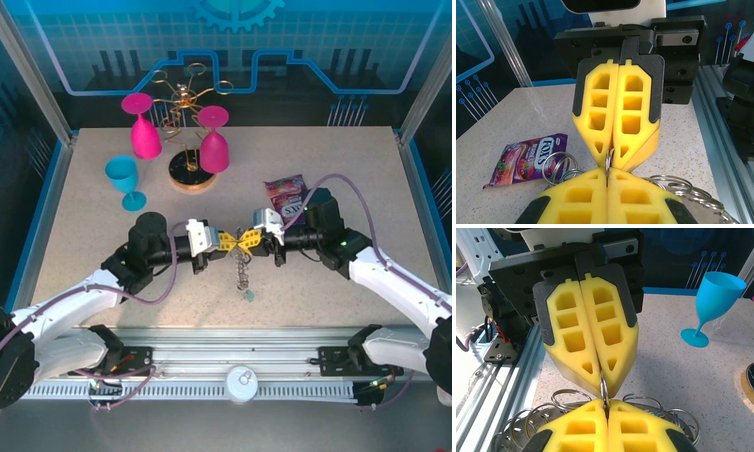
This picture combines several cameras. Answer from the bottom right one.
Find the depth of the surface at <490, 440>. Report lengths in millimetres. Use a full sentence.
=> Relative to the camera, the surface at <490, 440> sits at a depth of 282 millimetres.
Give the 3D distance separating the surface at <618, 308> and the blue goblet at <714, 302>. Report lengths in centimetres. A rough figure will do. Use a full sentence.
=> In the real scene, the surface at <618, 308> and the blue goblet at <714, 302> are separated by 37 centimetres, point to point.
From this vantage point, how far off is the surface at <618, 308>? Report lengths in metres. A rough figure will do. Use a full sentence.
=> In this image, the depth of the surface at <618, 308> is roughly 0.10 metres.
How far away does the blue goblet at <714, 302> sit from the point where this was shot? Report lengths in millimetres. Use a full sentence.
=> The estimated depth of the blue goblet at <714, 302> from the camera is 381 millimetres.
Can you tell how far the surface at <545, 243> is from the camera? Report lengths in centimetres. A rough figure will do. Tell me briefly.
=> The depth of the surface at <545, 243> is 12 centimetres.
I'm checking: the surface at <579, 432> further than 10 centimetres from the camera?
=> no
